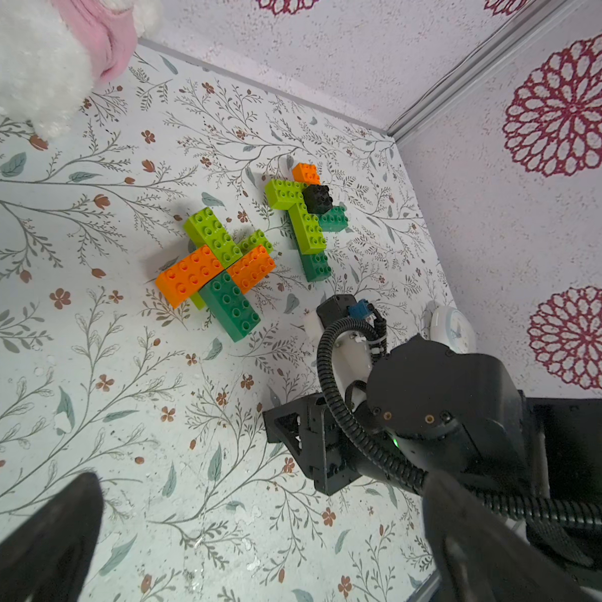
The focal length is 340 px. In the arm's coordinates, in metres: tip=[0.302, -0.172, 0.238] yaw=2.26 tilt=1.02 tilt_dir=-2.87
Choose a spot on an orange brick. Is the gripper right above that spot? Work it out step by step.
Orange brick: at (185, 277)
Where the gripper would land: (109, 470)
Gap right in the picture ≈ 0.036 m
Gap up in the picture ≈ 0.162 m
Picture right, in the arm's axes = (cos(yaw), sin(yaw)) = (cos(2.26), sin(2.26)) = (-0.636, 0.772)
Picture up, in the arm's axes = (-sin(yaw), cos(yaw)) = (-0.772, -0.636)
Move = gap right × picture right + gap up × picture up = 0.036 × (-0.636, 0.772) + 0.162 × (-0.772, -0.636) = (-0.148, -0.075) m
Target = tip + move = (0.302, -0.172) + (-0.148, -0.075) = (0.154, -0.247) m
Distance to move = √((-0.148)² + (-0.075)²) = 0.166 m
Lined up (within 0.02 m)? 0.166 ≥ 0.02, so no
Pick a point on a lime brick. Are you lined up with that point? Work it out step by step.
Lime brick: at (205, 231)
Where the gripper would land: (109, 470)
Gap right in the picture ≈ 0.050 m
Gap up in the picture ≈ 0.215 m
Picture right, in the arm's axes = (cos(yaw), sin(yaw)) = (cos(2.26), sin(2.26)) = (-0.636, 0.772)
Picture up, in the arm's axes = (-sin(yaw), cos(yaw)) = (-0.772, -0.636)
Move = gap right × picture right + gap up × picture up = 0.050 × (-0.636, 0.772) + 0.215 × (-0.772, -0.636) = (-0.198, -0.098) m
Target = tip + move = (0.302, -0.172) + (-0.198, -0.098) = (0.104, -0.270) m
Distance to move = √((-0.198)² + (-0.098)²) = 0.221 m
Lined up (within 0.02 m)? 0.221 ≥ 0.02, so no
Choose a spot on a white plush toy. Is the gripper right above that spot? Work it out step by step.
White plush toy: at (21, 57)
Where the gripper would land: (109, 470)
Gap right in the picture ≈ -0.123 m
Gap up in the picture ≈ 0.262 m
Picture right, in the arm's axes = (cos(yaw), sin(yaw)) = (cos(2.26), sin(2.26)) = (-0.636, 0.772)
Picture up, in the arm's axes = (-sin(yaw), cos(yaw)) = (-0.772, -0.636)
Move = gap right × picture right + gap up × picture up = -0.123 × (-0.636, 0.772) + 0.262 × (-0.772, -0.636) = (-0.124, -0.262) m
Target = tip + move = (0.302, -0.172) + (-0.124, -0.262) = (0.178, -0.434) m
Distance to move = √((-0.124)² + (-0.262)²) = 0.290 m
Lined up (within 0.02 m)? 0.290 ≥ 0.02, so no
